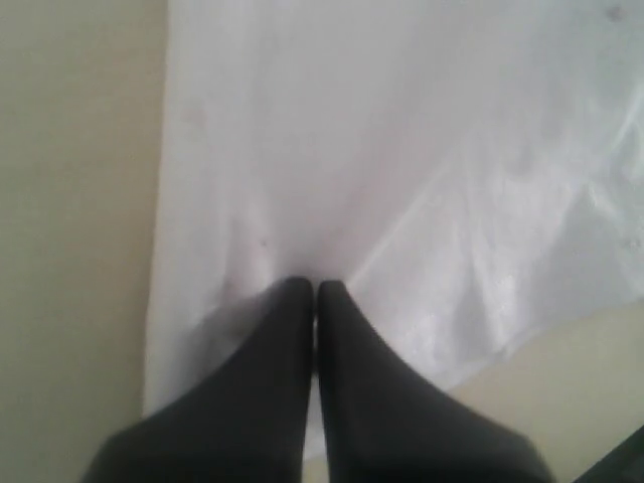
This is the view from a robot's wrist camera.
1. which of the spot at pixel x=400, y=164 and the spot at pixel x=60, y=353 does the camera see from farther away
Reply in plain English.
It's the spot at pixel x=400, y=164.
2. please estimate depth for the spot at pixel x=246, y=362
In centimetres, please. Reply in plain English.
8.0 cm.
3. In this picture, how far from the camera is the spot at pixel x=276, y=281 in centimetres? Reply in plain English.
12.5 cm, roughly.
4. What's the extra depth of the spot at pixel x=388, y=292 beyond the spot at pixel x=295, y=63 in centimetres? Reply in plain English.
About 2.5 cm.
